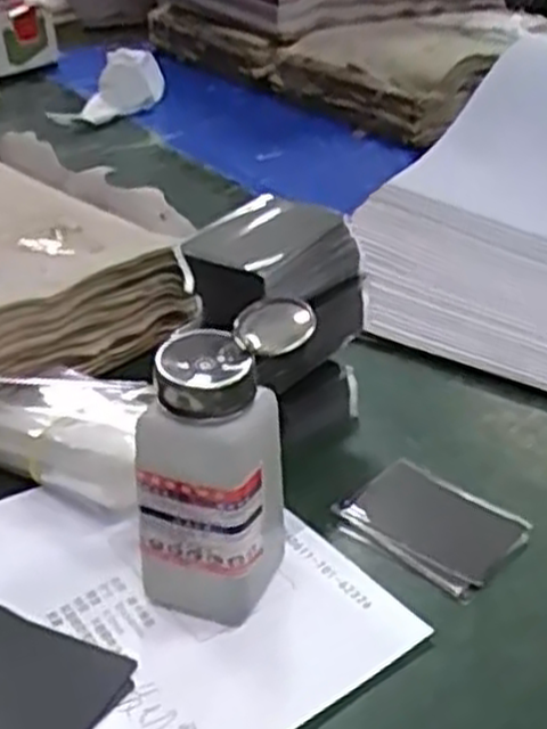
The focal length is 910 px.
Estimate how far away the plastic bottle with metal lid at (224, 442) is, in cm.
41.0
